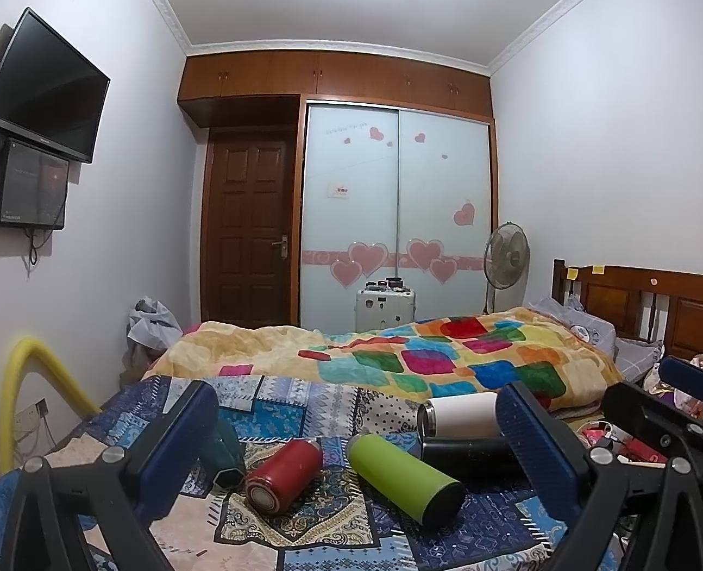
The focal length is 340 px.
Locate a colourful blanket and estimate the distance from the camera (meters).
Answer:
(427, 357), 1.020 meters

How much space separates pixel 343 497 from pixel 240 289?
271.5cm

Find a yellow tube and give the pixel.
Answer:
(8,400)

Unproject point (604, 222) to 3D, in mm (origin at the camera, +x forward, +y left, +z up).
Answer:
(1290, -1259, 318)

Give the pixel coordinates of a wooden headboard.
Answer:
(682, 308)

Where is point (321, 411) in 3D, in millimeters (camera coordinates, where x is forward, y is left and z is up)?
(696, 66, -275)

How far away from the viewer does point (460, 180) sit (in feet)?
7.78

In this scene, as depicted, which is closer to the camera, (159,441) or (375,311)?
(159,441)

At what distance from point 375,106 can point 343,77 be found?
0.34 meters

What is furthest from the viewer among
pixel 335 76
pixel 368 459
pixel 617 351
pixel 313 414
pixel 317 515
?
pixel 335 76

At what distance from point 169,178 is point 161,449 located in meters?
2.65

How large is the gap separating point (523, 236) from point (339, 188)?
51.38 inches

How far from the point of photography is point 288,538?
28.1 centimetres

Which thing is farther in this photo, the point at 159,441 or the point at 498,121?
the point at 498,121

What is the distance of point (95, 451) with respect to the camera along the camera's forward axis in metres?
0.46

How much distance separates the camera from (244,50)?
6.687 ft

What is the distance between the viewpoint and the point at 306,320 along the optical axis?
237.2 centimetres

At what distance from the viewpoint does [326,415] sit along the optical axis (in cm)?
69.1

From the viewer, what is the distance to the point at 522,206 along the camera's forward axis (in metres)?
2.06

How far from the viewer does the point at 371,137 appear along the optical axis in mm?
2289
